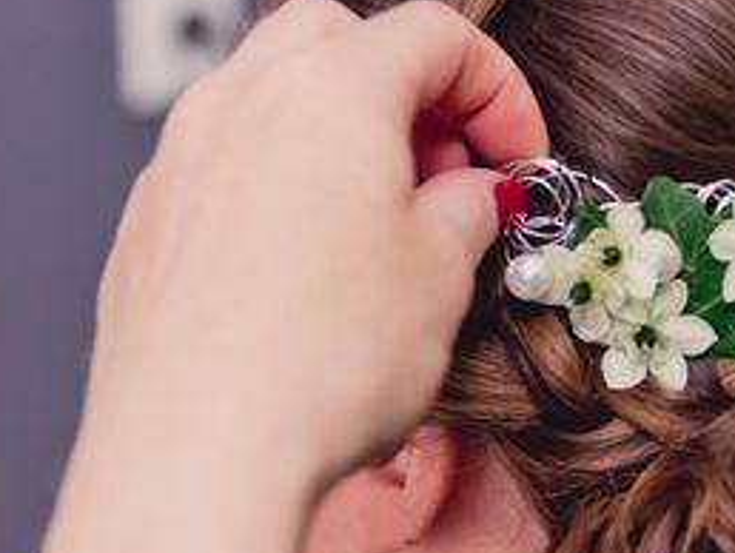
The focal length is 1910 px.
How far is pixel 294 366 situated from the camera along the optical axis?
63 cm

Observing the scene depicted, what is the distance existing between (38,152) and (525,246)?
0.73 meters

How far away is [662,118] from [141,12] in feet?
2.32

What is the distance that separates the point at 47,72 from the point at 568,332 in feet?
2.39

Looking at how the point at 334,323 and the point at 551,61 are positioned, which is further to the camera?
the point at 551,61

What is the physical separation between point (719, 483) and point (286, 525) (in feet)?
0.71

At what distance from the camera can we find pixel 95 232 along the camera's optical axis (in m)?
1.50

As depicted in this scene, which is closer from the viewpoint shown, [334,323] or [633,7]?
[334,323]

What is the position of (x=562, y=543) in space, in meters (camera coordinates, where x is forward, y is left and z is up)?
(0.81, -0.08, -0.11)

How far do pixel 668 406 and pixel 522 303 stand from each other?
8cm

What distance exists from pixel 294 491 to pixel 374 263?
0.29ft

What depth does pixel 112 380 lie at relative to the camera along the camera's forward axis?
0.66 metres

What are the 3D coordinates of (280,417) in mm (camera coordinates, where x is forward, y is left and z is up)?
(624, 28, -46)

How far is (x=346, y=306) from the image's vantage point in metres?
0.65

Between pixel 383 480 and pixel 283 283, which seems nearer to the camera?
pixel 283 283

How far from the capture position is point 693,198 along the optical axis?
80 cm

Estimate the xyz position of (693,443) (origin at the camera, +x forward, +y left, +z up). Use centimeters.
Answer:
(79, -14, -7)

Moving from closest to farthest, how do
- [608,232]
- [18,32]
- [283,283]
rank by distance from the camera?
[283,283], [608,232], [18,32]

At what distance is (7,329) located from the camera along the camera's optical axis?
59.1 inches

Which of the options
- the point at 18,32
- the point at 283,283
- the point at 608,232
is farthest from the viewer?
the point at 18,32

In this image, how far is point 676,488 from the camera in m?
0.77

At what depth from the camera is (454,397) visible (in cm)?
84

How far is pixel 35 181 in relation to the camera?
4.80ft
